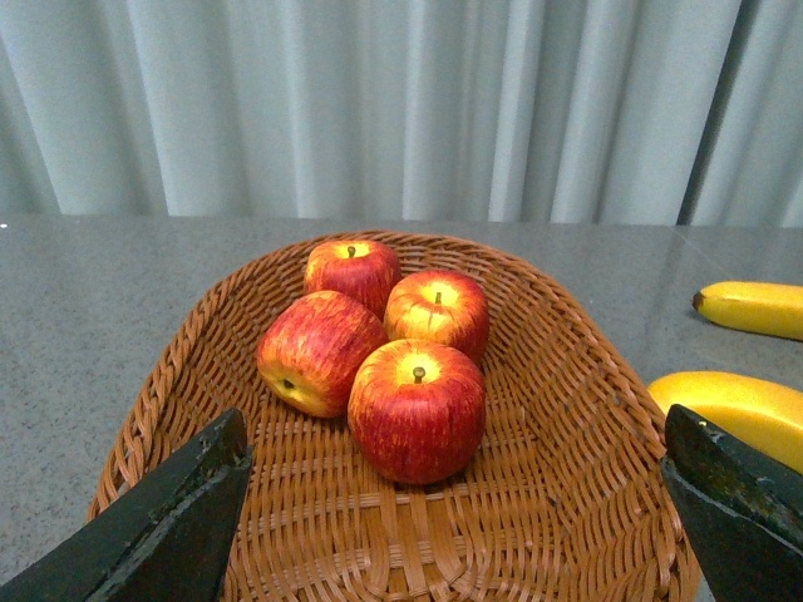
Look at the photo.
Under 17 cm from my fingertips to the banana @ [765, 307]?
no
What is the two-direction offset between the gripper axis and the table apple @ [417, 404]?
To line the gripper up with the table apple @ [417, 404] in its own frame, it should move 0.3 cm left and 8.4 cm down.
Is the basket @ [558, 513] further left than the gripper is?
no
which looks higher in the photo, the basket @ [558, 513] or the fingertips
The fingertips are higher in the photo.
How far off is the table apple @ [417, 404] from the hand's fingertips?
The gap between the jaw tips and the table apple @ [417, 404] is about 12.7 cm.
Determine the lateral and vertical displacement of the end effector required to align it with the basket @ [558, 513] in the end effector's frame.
Aligning the claw with the basket @ [558, 513] in the gripper's frame takes 6.6 cm right and 13.8 cm down.
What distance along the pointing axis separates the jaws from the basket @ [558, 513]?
The forward distance from the fingertips along the tool axis to the basket @ [558, 513] is 7.9 cm.
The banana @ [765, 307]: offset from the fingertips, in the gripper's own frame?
In the gripper's frame, the offset from the fingertips to the banana @ [765, 307] is 28.1 cm right, 13.0 cm down and 26.2 cm forward.
